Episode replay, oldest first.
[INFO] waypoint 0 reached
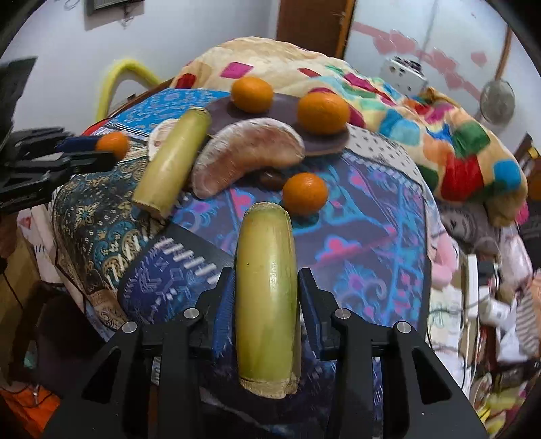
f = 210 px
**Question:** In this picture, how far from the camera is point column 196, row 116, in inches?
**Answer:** About 6.6in from the camera.

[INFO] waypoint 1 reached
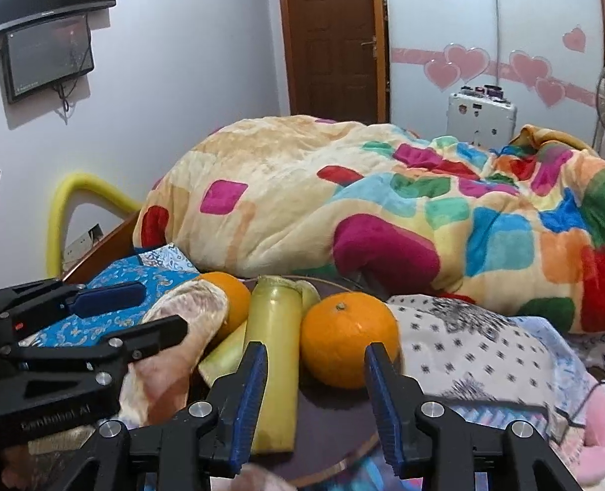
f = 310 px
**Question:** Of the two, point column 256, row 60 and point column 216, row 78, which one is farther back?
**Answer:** Point column 256, row 60, by depth.

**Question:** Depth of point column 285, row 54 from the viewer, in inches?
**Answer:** Roughly 91.9in from the viewpoint.

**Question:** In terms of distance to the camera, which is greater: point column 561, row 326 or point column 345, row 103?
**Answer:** Looks like point column 345, row 103.

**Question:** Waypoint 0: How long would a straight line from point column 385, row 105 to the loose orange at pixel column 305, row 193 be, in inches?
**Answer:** ~20.4in

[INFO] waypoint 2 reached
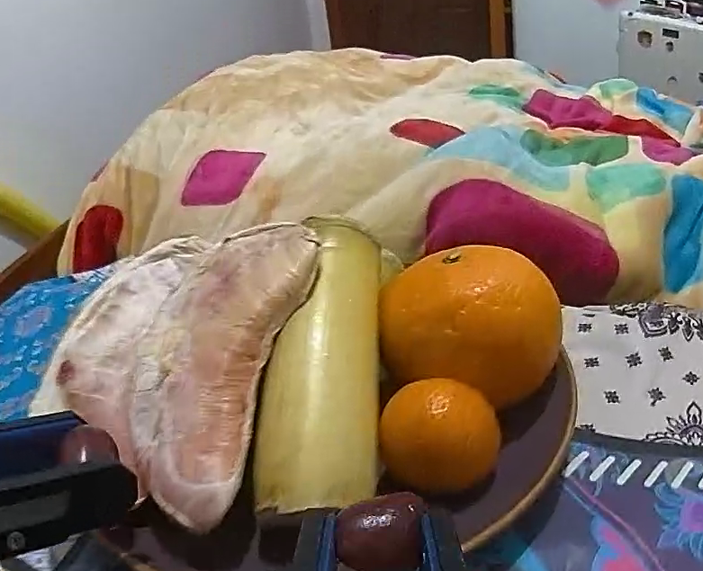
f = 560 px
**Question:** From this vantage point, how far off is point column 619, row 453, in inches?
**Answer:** Depth: 7.0in.

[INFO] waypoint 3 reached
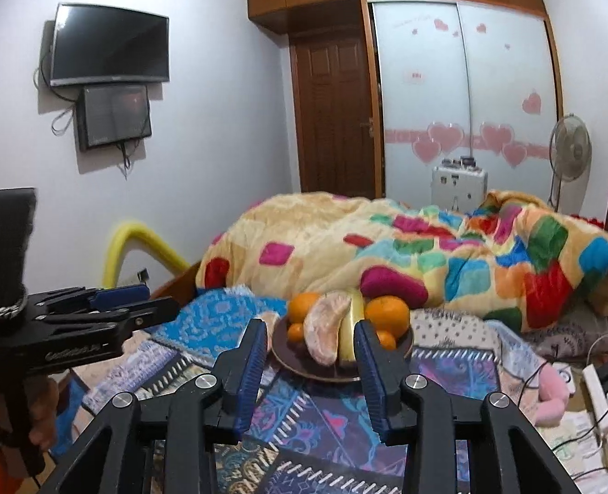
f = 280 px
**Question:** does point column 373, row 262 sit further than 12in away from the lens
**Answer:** Yes

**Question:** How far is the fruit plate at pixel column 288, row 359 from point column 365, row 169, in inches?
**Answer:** That's roughly 102.6in.

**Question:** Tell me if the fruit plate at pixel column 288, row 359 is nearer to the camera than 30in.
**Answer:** Yes

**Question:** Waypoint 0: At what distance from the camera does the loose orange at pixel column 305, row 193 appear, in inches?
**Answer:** 6.0in or so.

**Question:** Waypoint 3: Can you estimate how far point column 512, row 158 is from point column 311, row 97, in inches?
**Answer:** About 77.9in.

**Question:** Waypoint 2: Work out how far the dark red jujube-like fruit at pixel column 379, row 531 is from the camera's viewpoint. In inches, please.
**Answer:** Depth: 4.3in.

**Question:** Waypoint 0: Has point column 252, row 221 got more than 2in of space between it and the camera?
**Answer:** Yes

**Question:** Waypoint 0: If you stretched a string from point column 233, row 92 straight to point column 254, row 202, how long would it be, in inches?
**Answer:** I get 7.2in.

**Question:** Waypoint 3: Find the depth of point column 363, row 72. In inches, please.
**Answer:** I'd say 92.0in.

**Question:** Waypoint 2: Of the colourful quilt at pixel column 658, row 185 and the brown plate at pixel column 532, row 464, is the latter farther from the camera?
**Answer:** No

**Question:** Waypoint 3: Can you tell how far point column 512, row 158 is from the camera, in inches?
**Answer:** 63.5in.

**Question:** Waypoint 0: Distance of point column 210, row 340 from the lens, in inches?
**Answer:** About 2.5in from the camera.

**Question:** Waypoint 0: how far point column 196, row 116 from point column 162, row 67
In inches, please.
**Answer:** 57.9in or so.

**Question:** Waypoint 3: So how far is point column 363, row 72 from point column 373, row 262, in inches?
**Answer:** Roughly 97.4in in a straight line.

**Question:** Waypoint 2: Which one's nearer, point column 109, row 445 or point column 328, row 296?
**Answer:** The nearer one is point column 109, row 445.

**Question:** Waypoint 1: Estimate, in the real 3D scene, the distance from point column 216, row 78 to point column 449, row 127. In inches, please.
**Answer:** Estimated: 57.5in.

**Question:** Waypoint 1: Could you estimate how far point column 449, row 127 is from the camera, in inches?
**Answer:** Estimated at 55.5in.

